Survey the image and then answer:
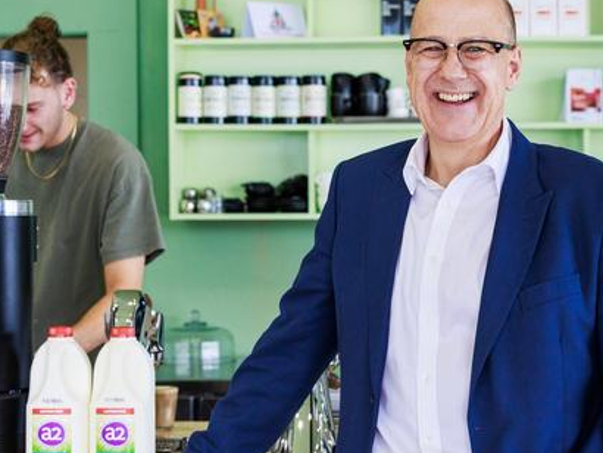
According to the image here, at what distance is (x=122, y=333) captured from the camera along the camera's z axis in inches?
82.3

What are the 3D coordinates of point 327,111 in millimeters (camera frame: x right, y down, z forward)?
(101, -455, 5121)

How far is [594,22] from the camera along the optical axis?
5208 mm

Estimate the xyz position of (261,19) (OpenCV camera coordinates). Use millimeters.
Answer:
(-158, -808, 5082)

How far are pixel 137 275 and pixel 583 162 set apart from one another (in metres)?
1.45

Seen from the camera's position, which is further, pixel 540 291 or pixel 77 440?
pixel 77 440

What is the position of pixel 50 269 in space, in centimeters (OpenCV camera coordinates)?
(-61, 11, 316)

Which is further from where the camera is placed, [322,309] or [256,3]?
[256,3]

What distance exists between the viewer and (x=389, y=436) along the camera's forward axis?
178cm

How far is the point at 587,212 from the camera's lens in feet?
5.66

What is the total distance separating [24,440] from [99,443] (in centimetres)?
17

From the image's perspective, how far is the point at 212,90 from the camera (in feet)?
16.4

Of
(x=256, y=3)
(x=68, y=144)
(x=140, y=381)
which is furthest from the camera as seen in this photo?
(x=256, y=3)

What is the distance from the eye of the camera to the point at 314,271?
1.94 meters

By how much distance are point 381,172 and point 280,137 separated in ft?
11.1

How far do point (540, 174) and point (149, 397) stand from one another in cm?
73

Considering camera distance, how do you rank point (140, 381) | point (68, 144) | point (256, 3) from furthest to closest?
point (256, 3) > point (68, 144) > point (140, 381)

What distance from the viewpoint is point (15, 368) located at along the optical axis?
217 cm

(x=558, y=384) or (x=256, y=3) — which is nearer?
(x=558, y=384)

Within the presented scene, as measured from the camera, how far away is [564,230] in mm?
1727

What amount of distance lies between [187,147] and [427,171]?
3.43 m

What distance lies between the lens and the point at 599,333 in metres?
1.70

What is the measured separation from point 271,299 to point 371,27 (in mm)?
1182
